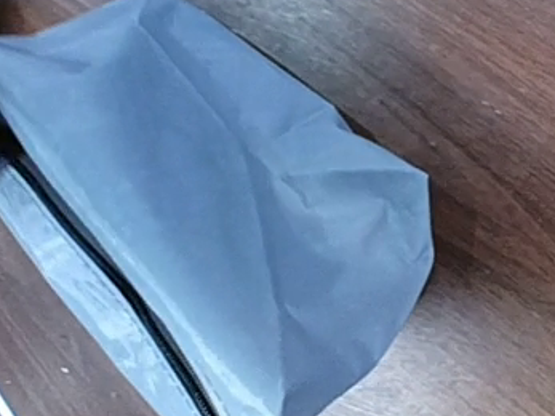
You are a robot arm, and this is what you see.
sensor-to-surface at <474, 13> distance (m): 0.177
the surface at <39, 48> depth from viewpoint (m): 0.150
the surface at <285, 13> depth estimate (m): 0.213
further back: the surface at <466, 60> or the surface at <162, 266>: surface at <466, 60>
